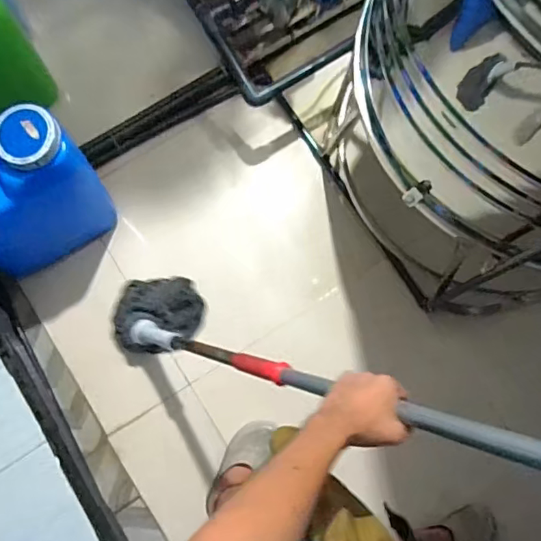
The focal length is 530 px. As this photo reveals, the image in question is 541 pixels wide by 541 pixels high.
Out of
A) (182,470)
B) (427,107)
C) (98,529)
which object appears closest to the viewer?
(427,107)

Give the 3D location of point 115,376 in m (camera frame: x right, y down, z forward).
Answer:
(-0.382, 0.262, 1.289)

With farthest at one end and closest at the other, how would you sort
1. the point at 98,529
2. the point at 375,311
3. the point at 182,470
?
1. the point at 375,311
2. the point at 182,470
3. the point at 98,529

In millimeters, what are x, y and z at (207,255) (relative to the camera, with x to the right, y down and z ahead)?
(-160, -37, 1340)

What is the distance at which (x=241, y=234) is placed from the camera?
1.36 metres

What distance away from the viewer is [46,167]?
40.16 inches

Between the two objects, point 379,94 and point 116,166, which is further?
point 116,166

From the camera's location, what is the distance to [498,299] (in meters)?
1.35

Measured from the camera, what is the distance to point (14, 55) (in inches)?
46.97

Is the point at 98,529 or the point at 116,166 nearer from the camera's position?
the point at 98,529

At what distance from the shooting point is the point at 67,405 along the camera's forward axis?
4.157 ft

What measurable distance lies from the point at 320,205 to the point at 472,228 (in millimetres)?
509

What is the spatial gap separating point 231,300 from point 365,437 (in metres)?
0.77

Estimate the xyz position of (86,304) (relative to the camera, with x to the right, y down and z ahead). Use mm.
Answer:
(-462, 86, 1312)

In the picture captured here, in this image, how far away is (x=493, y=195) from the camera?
0.83 metres

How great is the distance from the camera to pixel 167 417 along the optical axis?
4.163ft

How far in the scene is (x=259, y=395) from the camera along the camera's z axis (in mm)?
1326

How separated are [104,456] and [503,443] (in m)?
1.01

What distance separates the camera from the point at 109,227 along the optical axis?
52.70 inches

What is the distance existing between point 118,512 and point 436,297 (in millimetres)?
909

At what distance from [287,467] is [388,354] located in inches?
39.47

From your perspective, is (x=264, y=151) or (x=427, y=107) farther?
(x=264, y=151)

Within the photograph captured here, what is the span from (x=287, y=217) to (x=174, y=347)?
1.662 ft
